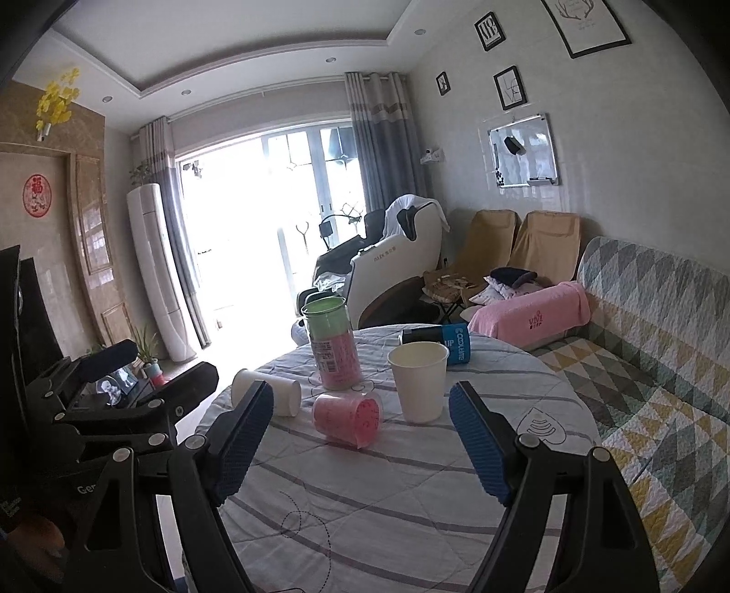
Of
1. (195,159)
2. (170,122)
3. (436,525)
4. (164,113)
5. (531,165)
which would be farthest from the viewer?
(195,159)

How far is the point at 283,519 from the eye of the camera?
0.707 ft

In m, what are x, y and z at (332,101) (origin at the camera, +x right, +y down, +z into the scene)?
(-0.292, -2.247, 2.357)

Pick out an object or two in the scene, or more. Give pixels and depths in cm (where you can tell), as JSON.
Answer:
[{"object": "upright cup", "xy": [419, 381], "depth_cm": 30.8}, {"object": "patterned sofa", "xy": [648, 365]}, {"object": "pink cup", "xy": [349, 419], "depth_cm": 28.9}]

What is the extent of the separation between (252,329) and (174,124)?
253.1 centimetres

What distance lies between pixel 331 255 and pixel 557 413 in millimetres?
2238

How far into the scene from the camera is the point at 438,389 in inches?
12.43

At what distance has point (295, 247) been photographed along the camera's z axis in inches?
117.34

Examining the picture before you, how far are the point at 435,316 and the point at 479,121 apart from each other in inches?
65.47

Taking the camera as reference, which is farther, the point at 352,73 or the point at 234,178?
the point at 234,178

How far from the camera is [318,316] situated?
1.303ft

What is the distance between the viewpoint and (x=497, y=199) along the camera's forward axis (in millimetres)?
1791

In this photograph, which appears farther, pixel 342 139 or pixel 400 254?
pixel 342 139

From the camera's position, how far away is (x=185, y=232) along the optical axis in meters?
2.416

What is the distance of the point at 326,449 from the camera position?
1.016 ft

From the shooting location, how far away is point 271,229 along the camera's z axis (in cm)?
289.4

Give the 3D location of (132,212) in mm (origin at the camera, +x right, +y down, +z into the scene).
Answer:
(-2117, -932, 1841)

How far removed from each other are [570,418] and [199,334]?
3056 millimetres
